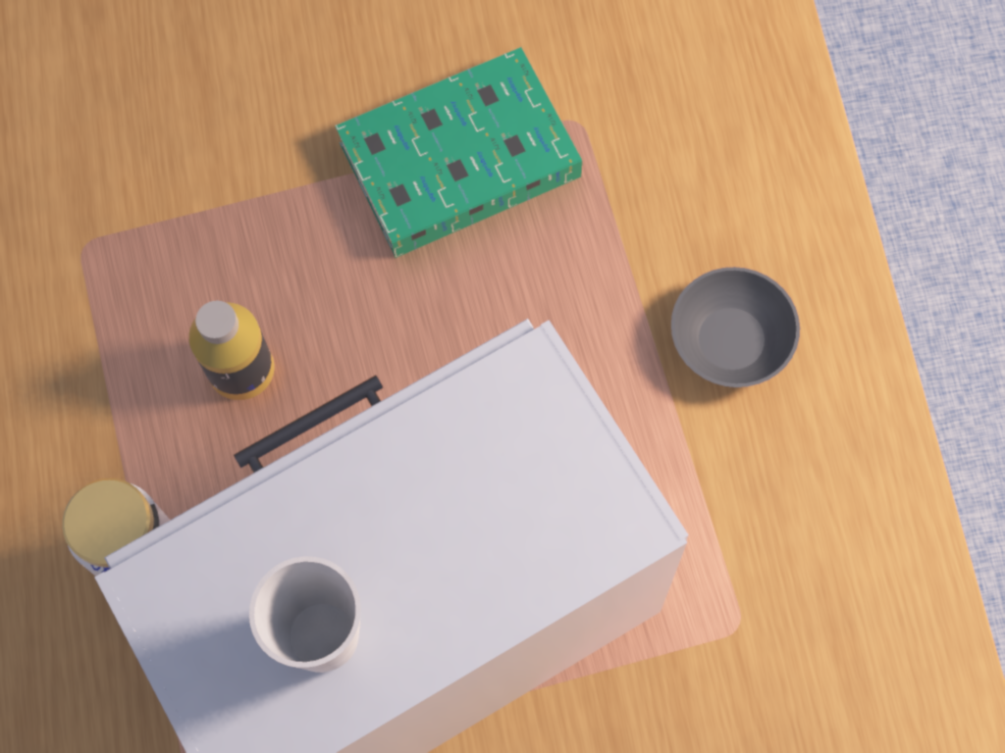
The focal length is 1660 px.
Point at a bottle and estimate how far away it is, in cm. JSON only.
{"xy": [231, 350], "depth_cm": 125.7}
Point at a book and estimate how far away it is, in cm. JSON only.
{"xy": [459, 151], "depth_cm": 137.3}
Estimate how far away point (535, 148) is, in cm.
137.3
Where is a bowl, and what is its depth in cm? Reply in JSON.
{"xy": [735, 326], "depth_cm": 134.9}
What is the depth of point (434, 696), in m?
1.038
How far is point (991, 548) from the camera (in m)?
2.039
